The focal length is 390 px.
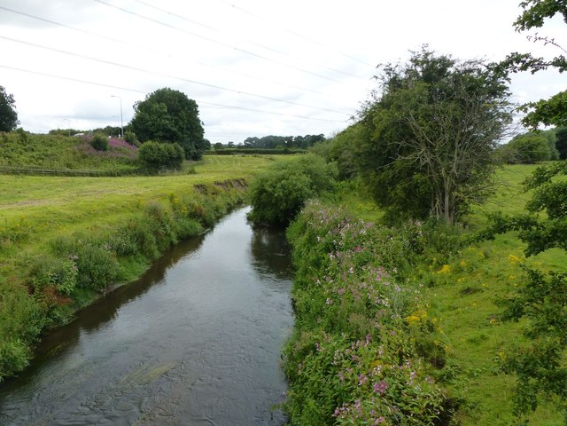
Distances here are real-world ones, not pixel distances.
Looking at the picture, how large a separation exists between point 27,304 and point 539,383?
1550 cm

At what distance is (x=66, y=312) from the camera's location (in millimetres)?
15773

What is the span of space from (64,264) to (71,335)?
3.28 metres

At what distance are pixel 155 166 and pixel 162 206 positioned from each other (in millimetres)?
32084

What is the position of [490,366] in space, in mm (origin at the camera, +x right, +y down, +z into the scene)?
(4740, 3502, 8898)

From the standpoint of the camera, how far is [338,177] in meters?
45.5

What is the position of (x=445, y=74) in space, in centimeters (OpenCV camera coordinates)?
(802, -683, 1927)

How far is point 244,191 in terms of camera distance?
50.5 m

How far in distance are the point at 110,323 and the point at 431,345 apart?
1230 cm

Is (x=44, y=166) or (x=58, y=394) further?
(x=44, y=166)

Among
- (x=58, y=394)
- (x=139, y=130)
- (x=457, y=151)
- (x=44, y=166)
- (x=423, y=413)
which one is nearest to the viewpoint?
(x=423, y=413)

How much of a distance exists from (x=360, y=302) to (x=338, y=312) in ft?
2.42

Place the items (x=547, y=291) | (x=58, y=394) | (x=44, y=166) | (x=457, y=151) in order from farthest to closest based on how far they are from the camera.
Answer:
1. (x=44, y=166)
2. (x=457, y=151)
3. (x=58, y=394)
4. (x=547, y=291)

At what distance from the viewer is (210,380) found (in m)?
11.6

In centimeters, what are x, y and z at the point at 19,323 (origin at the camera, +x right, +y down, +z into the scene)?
(-909, 381, 1340)

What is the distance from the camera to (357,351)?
9352 mm

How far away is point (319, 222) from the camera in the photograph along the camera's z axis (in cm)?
2111

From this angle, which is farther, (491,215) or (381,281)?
(381,281)

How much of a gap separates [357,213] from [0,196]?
25951 mm

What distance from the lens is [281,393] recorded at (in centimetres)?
1084

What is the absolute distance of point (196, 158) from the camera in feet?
257

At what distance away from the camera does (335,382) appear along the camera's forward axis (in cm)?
874

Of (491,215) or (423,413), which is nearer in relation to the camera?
(491,215)
